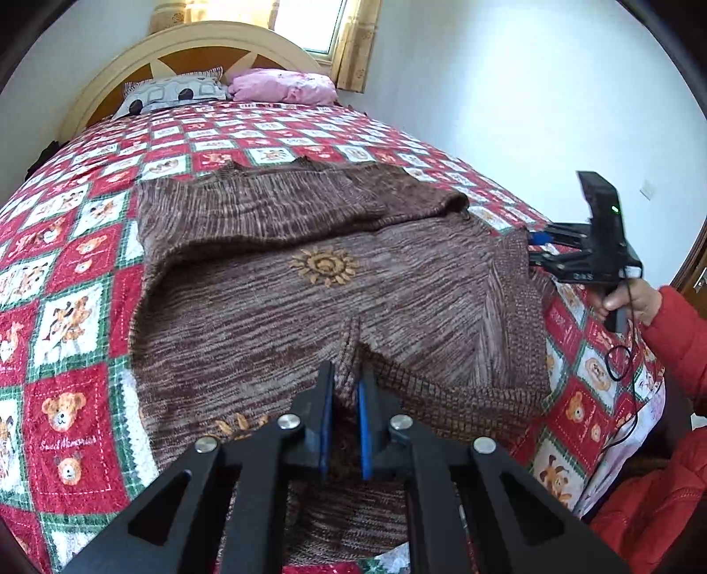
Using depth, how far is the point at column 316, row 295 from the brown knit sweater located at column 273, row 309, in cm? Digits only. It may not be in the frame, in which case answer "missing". 3.4
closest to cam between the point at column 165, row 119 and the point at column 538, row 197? point at column 165, row 119
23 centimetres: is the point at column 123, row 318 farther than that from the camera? Nope
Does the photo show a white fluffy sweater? Nope
